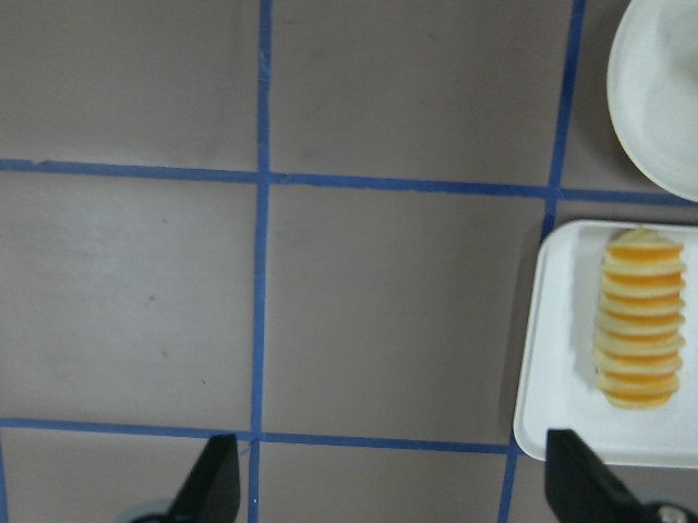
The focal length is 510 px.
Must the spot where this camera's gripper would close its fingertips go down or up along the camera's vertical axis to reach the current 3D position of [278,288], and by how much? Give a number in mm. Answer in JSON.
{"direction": "up", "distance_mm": 37}

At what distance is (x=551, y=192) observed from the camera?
0.413 meters

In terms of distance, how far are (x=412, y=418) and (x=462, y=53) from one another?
1.029ft

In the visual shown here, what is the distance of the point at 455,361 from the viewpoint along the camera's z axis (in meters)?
0.449

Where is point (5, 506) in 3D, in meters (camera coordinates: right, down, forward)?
(-0.335, 0.236, 0.488)

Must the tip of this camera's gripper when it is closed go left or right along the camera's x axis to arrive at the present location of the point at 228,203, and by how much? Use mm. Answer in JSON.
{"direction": "left", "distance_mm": 113}

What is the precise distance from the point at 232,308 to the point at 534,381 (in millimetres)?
274

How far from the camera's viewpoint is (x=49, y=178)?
0.414 m

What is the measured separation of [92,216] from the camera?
421mm

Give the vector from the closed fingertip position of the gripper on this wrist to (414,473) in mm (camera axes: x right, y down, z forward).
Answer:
(49, 140, 316)

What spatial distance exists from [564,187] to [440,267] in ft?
0.391

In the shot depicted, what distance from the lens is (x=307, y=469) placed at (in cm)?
47.7

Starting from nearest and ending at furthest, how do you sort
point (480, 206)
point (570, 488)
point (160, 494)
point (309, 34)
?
point (570, 488), point (309, 34), point (480, 206), point (160, 494)

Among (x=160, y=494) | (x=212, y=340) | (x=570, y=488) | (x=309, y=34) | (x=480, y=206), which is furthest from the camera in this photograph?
(x=160, y=494)

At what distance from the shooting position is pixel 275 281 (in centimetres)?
43.3

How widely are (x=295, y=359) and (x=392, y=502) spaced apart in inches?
6.82

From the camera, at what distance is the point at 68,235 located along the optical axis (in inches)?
16.73

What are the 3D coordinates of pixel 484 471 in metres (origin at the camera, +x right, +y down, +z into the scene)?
(0.126, 0.195, 0.475)

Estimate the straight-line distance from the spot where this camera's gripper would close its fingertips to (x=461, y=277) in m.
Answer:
0.287

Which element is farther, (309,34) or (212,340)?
(212,340)

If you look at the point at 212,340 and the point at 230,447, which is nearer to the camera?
the point at 230,447

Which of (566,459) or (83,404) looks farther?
(83,404)

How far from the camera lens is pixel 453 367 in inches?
17.76

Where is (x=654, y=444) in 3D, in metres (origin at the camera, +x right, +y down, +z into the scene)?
(0.279, 0.166, 0.462)

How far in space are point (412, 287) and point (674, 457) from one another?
29.4 centimetres

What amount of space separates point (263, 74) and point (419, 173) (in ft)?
0.476

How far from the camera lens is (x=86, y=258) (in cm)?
43.0
